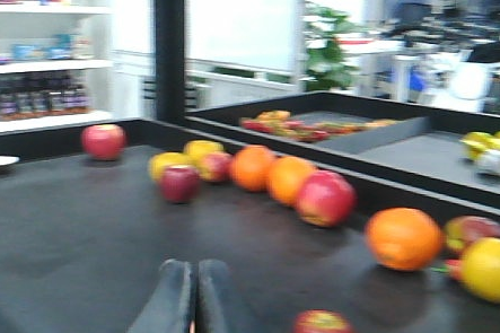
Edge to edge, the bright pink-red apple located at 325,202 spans 3.6 inches.
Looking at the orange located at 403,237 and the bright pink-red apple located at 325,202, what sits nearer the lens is the orange.
